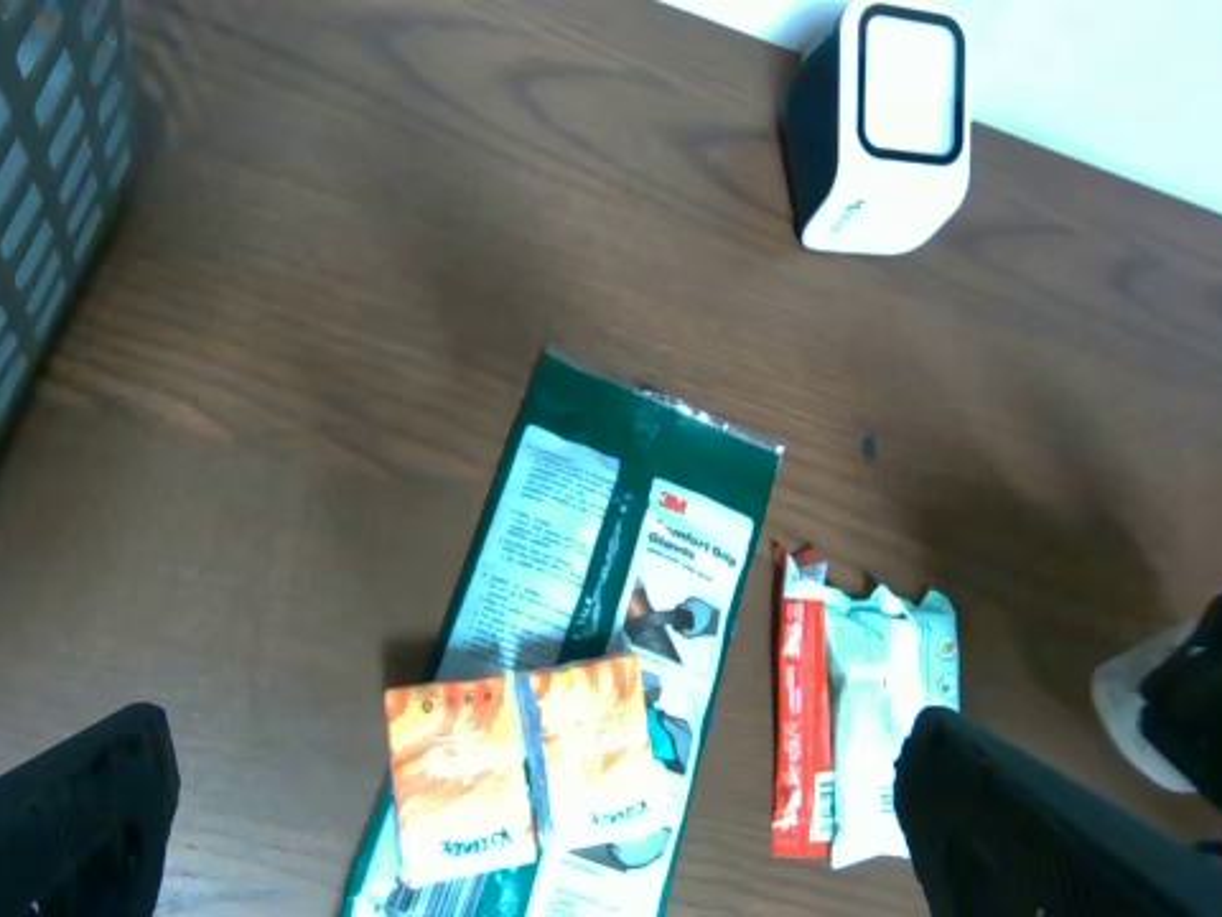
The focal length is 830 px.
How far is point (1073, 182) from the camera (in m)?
0.586
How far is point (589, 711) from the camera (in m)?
0.348
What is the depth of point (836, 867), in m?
0.396
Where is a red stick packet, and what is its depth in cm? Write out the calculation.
Position in the image: (805, 778)
Endpoints: (803, 551), (803, 857)
Apparent size = 857 - 551 = 306 px
Real size ≈ 14.8 cm
Depth = focal length * real size / apparent size = 830 * 14.8 / 306 = 40.1 cm
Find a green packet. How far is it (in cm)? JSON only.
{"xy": [617, 533], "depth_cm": 41.0}
